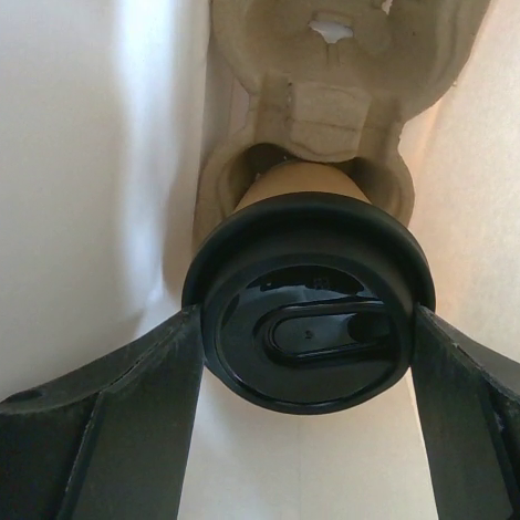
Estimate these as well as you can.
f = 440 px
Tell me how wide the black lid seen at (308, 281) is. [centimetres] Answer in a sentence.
For the black lid seen at (308, 281), the width is 7.5 centimetres.
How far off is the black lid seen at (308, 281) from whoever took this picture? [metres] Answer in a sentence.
From the viewpoint of this photo, the black lid seen at (308, 281) is 0.131 metres away.
